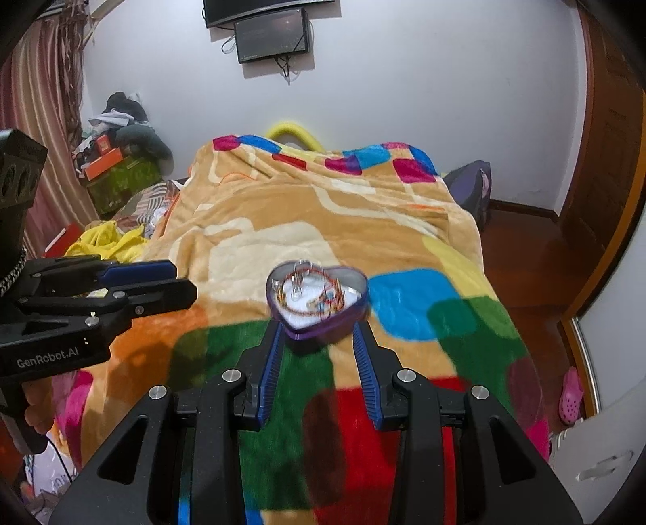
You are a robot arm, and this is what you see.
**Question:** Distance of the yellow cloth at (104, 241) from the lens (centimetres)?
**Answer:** 55.3 cm.

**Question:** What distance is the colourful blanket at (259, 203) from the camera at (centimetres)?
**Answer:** 39.5 cm.

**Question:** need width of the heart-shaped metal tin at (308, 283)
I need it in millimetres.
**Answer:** 91 mm.

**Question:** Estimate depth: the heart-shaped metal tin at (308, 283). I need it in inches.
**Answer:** 10.2 in.

